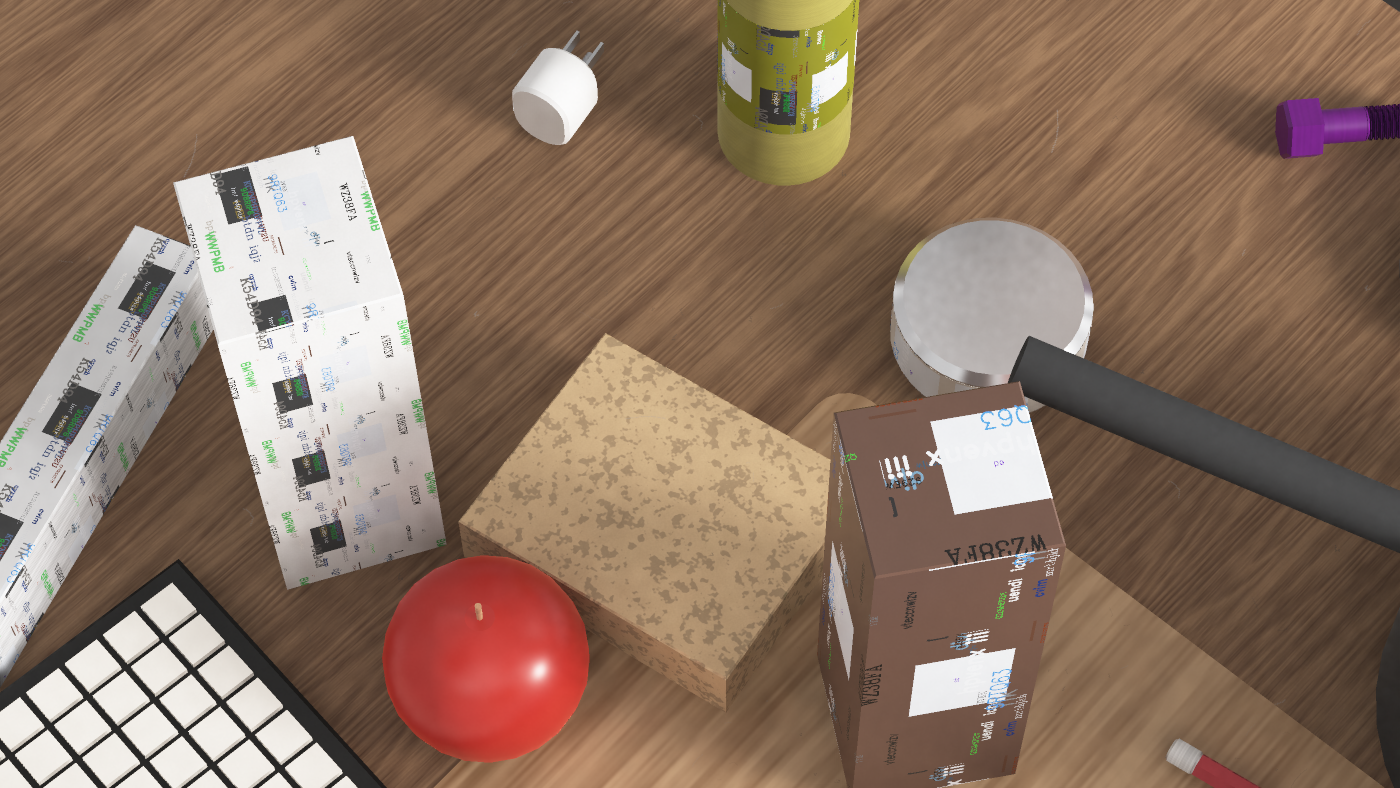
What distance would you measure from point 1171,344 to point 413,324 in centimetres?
32.9

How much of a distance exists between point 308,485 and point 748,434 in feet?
0.61

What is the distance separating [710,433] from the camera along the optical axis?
1236mm

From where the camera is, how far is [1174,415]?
1.12 meters

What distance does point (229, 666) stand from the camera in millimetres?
1203

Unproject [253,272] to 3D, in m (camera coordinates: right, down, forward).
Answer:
(-0.161, -0.044, 1.081)

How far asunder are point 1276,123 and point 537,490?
38.3cm

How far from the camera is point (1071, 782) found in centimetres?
119.4

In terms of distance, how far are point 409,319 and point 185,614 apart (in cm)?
17.2

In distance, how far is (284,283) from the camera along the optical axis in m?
1.08

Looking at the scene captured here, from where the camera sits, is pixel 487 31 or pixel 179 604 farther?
pixel 487 31

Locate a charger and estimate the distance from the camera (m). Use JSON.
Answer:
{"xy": [557, 93], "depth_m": 1.319}

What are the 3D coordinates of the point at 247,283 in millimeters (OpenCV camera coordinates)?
(-163, -40, 1079)

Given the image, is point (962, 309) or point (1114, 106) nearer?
point (962, 309)

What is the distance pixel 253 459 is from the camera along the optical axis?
3.744 feet

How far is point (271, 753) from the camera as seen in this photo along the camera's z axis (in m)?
1.19

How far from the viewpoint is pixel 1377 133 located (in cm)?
133.4
